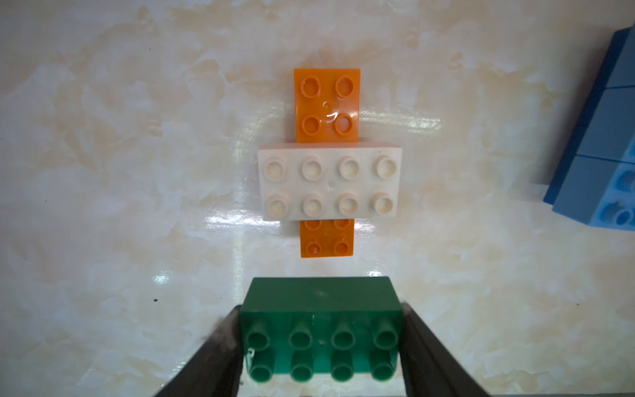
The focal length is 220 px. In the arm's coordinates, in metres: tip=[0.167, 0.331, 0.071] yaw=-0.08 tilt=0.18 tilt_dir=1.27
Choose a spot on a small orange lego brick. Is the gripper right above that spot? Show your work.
Small orange lego brick: at (327, 237)
Going straight down, the gripper lands at: (319, 320)
Gap right in the picture ~ 0.006 m
Gap up in the picture ~ 0.018 m
Picture right, in the arm's axes = (cos(yaw), sin(yaw)) = (cos(-0.08), sin(-0.08)) = (0.997, -0.080)
Picture up, in the arm's axes = (-sin(yaw), cos(yaw)) = (0.080, 0.997)
Move = gap right * picture right + gap up * picture up = 0.006 * (0.997, -0.080) + 0.018 * (0.080, 0.997) = (0.007, 0.017) m
New position = tip + move = (0.167, 0.331) + (0.007, 0.017) = (0.174, 0.348) m
Distance to move = sqrt(0.007**2 + 0.017**2) = 0.018 m
Lined up (within 0.02 m)? 0.018 < 0.02, so yes
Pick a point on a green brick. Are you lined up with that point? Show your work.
Green brick: at (318, 324)
Going straight down, the gripper lands at: (319, 320)
Gap right in the picture ~ -0.001 m
Gap up in the picture ~ 0.013 m
Picture right, in the arm's axes = (cos(yaw), sin(yaw)) = (cos(-0.08), sin(-0.08)) = (0.997, -0.080)
Picture up, in the arm's axes = (-sin(yaw), cos(yaw)) = (0.080, 0.997)
Move = gap right * picture right + gap up * picture up = -0.001 * (0.997, -0.080) + 0.013 * (0.080, 0.997) = (0.000, 0.013) m
New position = tip + move = (0.167, 0.331) + (0.000, 0.013) = (0.167, 0.344) m
Distance to move = sqrt(0.000**2 + 0.013**2) = 0.013 m
Lined up (within 0.02 m)? 0.013 < 0.02, so yes
